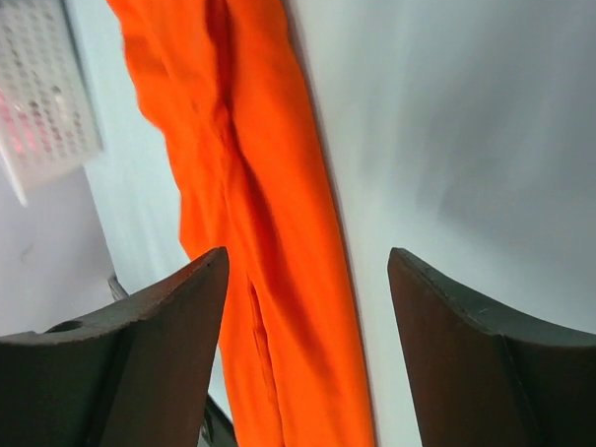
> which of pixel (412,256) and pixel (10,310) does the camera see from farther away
pixel (10,310)
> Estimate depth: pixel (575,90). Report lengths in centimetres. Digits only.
12.4
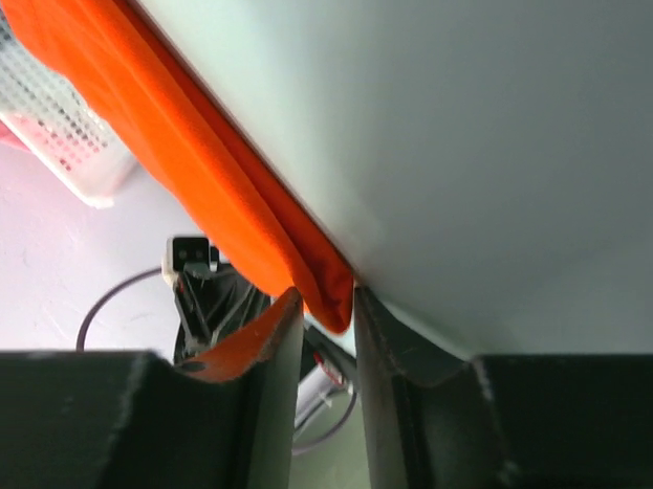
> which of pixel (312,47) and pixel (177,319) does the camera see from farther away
pixel (177,319)
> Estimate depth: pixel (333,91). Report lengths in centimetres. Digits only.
8.3
